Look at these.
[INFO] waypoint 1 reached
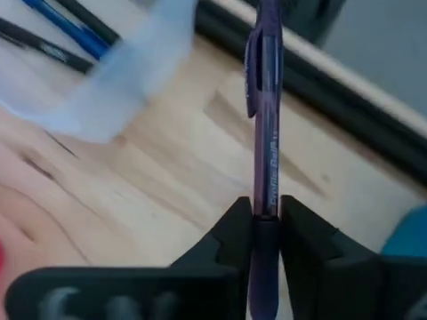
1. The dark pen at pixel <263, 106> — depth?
10.1 centimeters.
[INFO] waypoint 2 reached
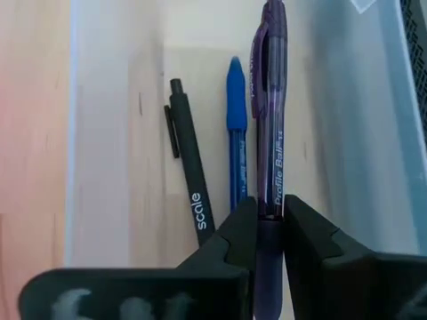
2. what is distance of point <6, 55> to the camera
14.6 centimeters.
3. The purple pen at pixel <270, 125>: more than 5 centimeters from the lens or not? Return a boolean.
True
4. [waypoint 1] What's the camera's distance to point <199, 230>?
18.1 centimeters.
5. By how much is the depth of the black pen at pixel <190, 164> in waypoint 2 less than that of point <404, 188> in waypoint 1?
4.2 centimeters.
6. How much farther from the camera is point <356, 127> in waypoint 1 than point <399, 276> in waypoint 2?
14.7 centimeters.
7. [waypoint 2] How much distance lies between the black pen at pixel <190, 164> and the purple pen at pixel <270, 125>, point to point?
5.1 centimeters.
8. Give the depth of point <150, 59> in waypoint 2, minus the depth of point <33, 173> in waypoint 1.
-4.5 centimeters.
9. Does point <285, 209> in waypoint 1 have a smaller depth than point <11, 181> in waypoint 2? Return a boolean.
True
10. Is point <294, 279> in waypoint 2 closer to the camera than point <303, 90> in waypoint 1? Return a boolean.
True
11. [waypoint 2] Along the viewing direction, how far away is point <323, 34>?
14.9 centimeters.
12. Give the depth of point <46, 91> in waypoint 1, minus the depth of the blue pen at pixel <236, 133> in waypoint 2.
7.0 centimeters.
